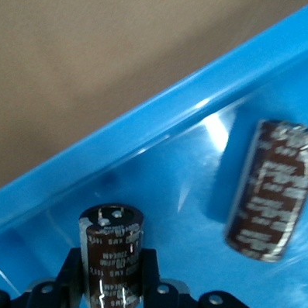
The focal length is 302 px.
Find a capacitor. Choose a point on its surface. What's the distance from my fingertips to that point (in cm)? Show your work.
Where the fingertips would meet: at (112, 277), depth ≈ 16.4 cm
Capacitor: at (111, 256), depth ≈ 13.1 cm
Ahead = object depth - fingertip depth = 13.1 - 16.4 = -3.3 cm
Right of the fingertips ≈ 0.2 cm
Down from the fingertips ≈ -2.1 cm
Straight-line distance = √(ahead² + right² + down²) = √((-3.3)² + 0.2² + (-2.1)²) = 3.9 cm
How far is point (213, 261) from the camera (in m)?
0.17
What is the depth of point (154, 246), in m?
0.16
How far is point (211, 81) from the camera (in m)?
0.11
